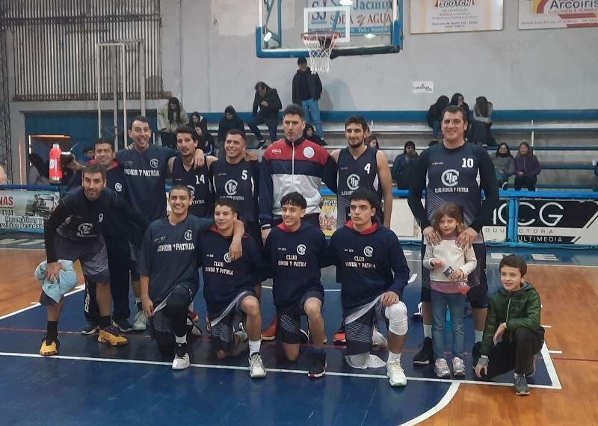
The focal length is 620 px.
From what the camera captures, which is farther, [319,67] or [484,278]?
[319,67]

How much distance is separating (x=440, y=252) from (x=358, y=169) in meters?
1.18

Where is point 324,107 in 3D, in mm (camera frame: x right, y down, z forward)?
(669, -2806, 16641)

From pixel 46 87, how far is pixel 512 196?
1375 cm

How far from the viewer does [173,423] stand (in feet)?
13.0

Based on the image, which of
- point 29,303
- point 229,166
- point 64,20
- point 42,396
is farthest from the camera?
point 64,20

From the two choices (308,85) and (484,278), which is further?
(308,85)

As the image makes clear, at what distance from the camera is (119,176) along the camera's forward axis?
6047mm

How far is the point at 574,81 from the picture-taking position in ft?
50.3

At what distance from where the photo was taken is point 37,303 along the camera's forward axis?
7.39 meters

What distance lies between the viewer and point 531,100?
15.6 metres

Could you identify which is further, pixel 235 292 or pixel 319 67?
pixel 319 67

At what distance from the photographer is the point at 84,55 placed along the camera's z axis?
18.0m

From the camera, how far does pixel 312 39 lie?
11.0m

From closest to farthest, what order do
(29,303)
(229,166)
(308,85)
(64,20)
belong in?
(229,166)
(29,303)
(308,85)
(64,20)

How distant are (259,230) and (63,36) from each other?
14.7 m

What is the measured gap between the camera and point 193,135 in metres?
5.78

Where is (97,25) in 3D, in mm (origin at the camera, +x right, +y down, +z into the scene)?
(-5766, -5381, 17828)

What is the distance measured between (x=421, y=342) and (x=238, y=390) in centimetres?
200

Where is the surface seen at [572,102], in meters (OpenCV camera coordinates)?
(6.75, -2.74, 15.39)

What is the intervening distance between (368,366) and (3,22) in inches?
696

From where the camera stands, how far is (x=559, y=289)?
8109mm

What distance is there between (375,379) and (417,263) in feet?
17.5
